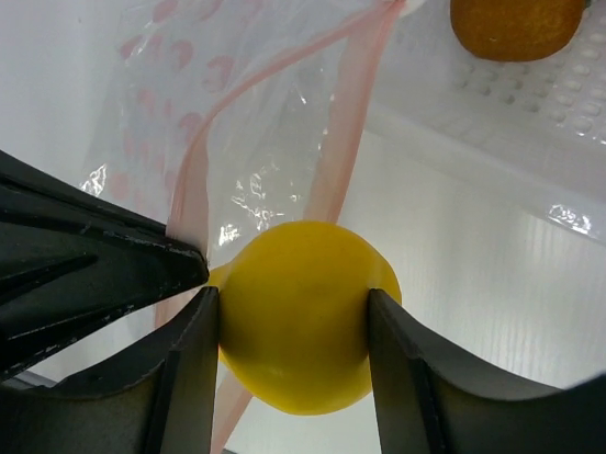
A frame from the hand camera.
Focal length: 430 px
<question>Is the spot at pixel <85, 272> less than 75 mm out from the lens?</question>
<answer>no</answer>
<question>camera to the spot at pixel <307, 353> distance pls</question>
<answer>~129 mm</answer>
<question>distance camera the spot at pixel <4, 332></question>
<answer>~130 mm</answer>
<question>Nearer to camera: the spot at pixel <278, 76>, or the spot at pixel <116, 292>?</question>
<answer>the spot at pixel <116, 292></answer>
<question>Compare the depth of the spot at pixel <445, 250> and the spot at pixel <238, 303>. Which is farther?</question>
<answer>the spot at pixel <445, 250></answer>
